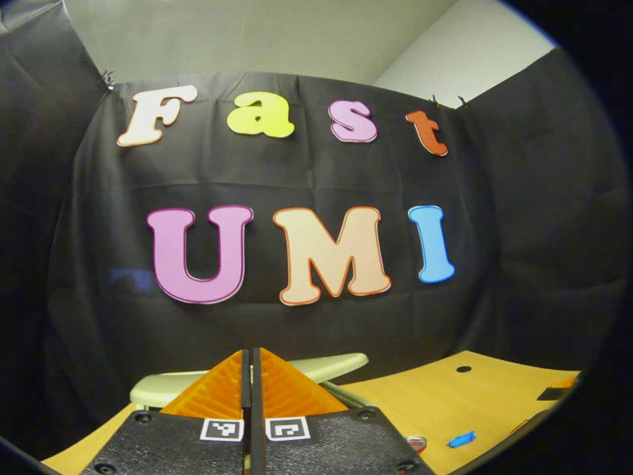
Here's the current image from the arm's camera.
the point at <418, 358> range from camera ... 742 mm
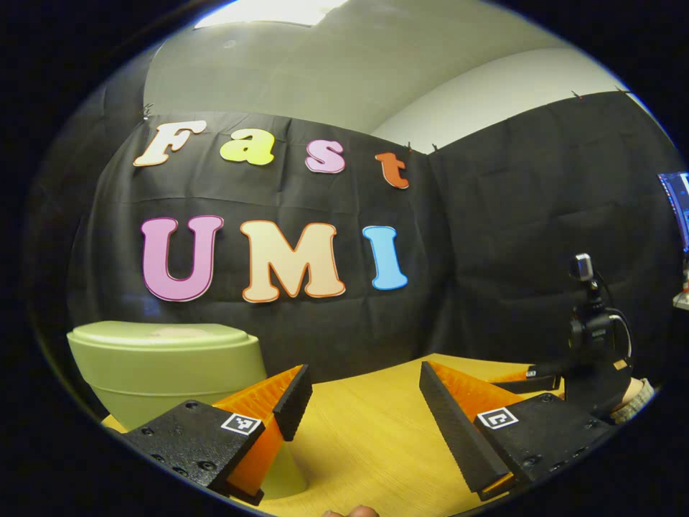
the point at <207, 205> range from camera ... 647 mm
